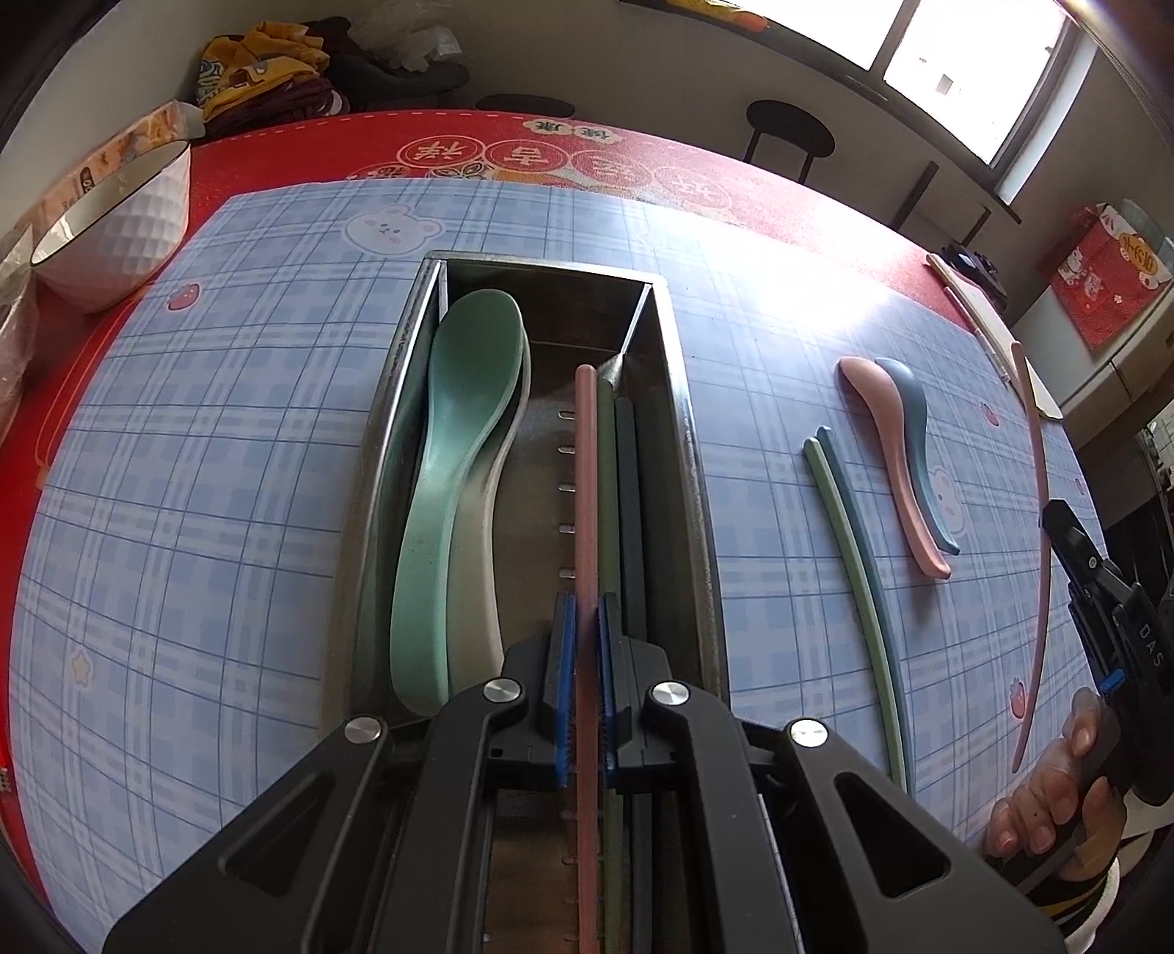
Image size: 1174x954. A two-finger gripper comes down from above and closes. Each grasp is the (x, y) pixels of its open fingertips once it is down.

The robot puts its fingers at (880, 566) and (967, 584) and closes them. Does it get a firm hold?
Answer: No

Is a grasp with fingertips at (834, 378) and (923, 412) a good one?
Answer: Yes

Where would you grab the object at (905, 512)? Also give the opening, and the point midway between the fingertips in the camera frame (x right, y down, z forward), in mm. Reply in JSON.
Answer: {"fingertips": [[844, 398], [929, 433]], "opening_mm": 79, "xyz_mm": [180, -42, 219]}

